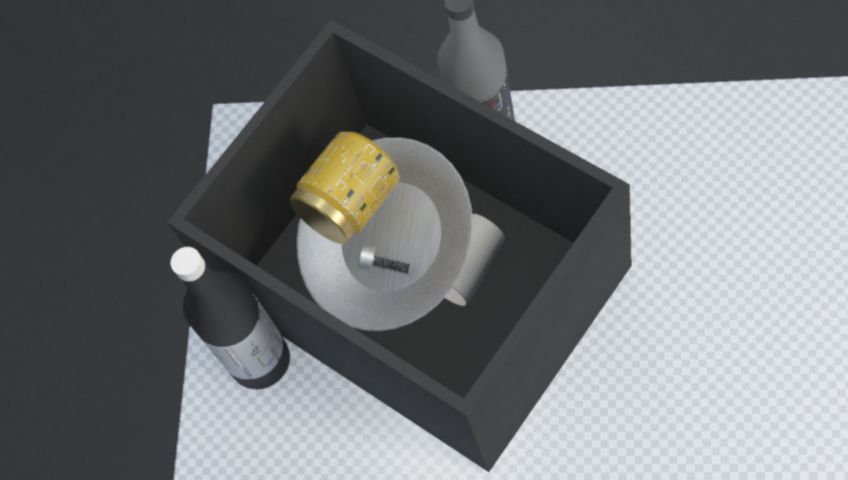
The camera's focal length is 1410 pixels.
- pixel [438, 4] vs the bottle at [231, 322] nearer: The bottle at [231, 322]
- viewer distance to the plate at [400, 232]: 1.61 meters
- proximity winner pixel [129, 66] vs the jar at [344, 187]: The jar at [344, 187]
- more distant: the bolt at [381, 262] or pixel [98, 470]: Pixel [98, 470]
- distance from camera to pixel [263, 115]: 1.57 meters
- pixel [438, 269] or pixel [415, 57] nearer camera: Pixel [438, 269]
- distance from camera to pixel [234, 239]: 1.66 meters
